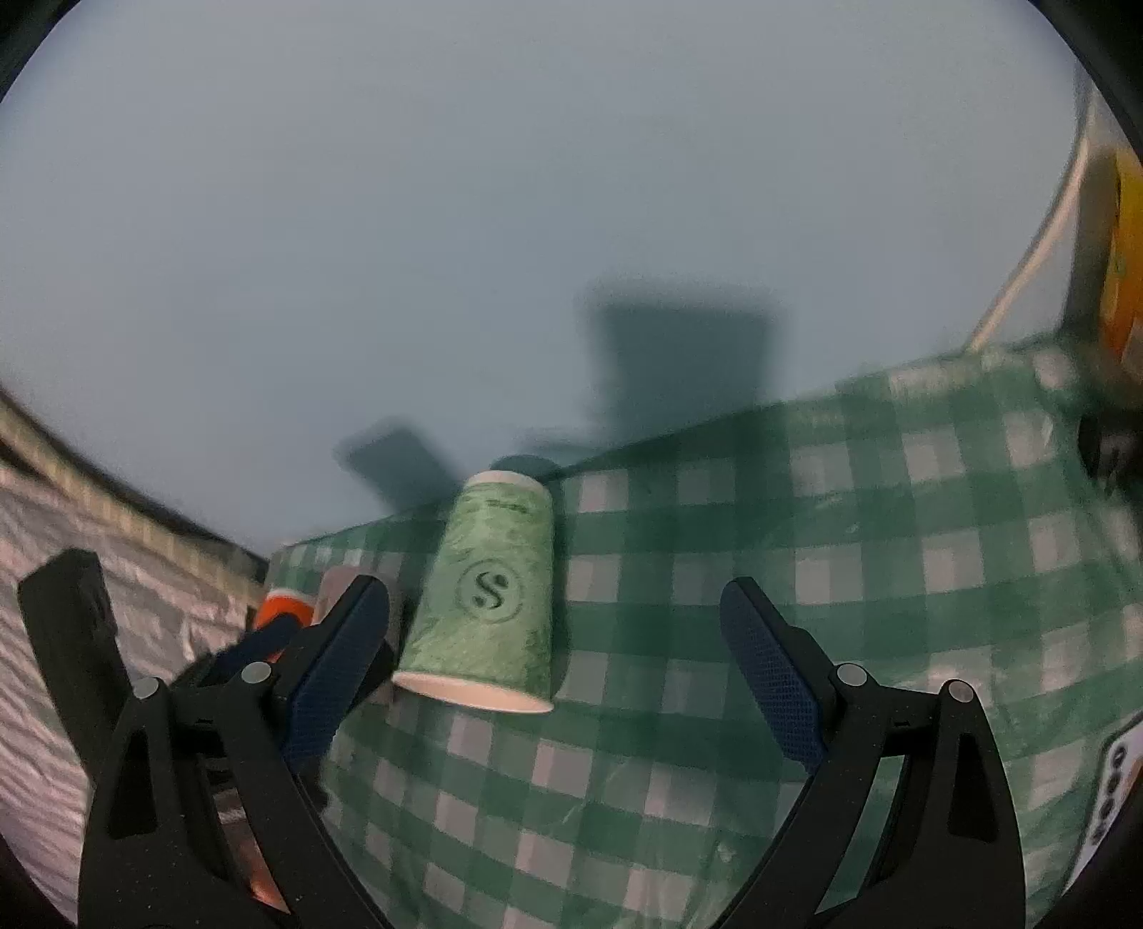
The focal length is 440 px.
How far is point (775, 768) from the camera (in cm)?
14.7
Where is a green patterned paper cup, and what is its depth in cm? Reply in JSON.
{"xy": [478, 647], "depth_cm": 18.9}
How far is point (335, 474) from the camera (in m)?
0.354
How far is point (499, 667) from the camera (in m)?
0.185
